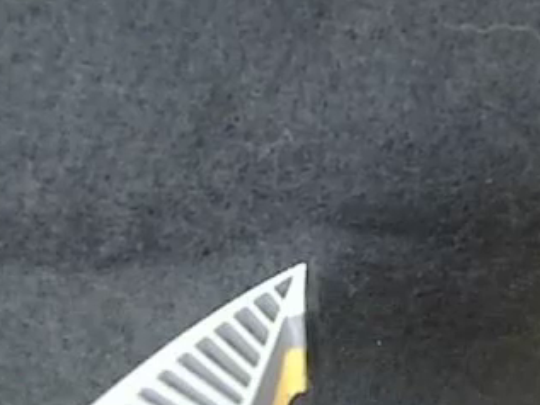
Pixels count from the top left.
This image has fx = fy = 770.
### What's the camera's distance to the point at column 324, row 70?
11.8 centimetres.

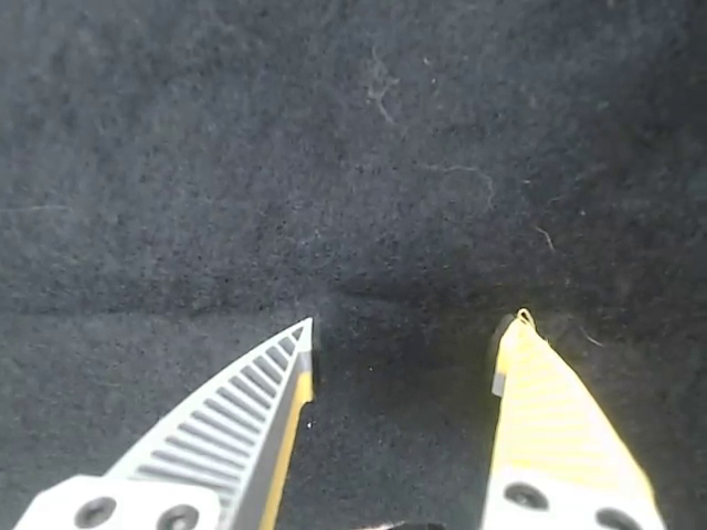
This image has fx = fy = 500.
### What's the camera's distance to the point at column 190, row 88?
11.5 centimetres.

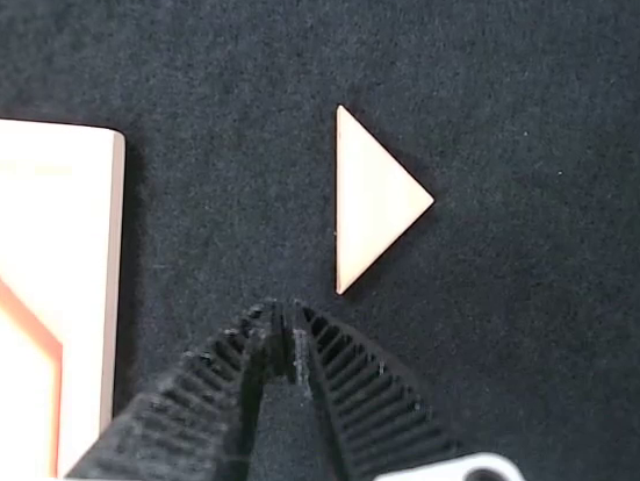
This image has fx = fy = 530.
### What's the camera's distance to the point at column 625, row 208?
14.8 centimetres.

